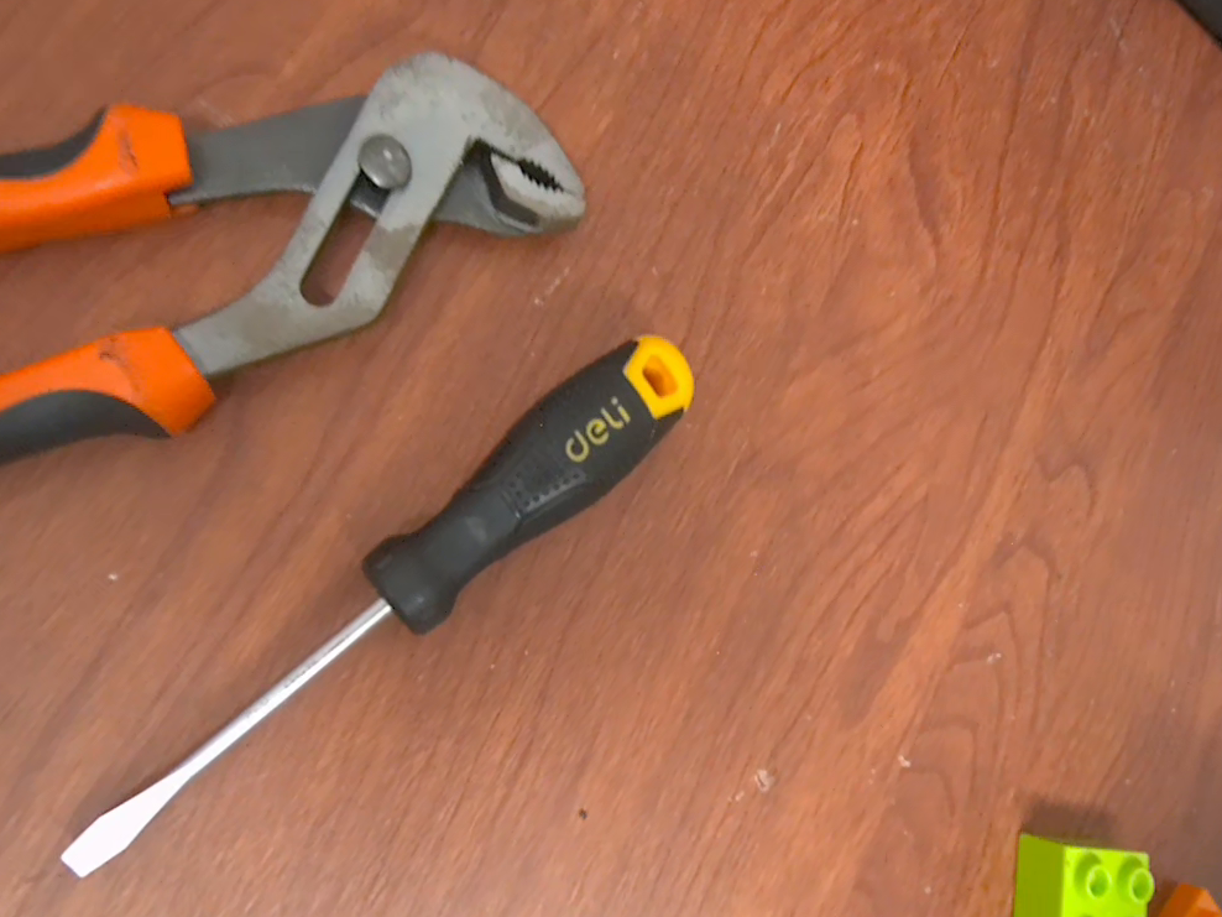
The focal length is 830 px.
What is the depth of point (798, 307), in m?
0.248
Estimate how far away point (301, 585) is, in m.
0.192
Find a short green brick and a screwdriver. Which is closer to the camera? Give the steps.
Short green brick: at (1081, 894), depth ≈ 23.7 cm
Screwdriver: at (586, 436), depth ≈ 19.4 cm
Compare the depths: 19.4 < 23.7
Answer: screwdriver
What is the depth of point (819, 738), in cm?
23.6
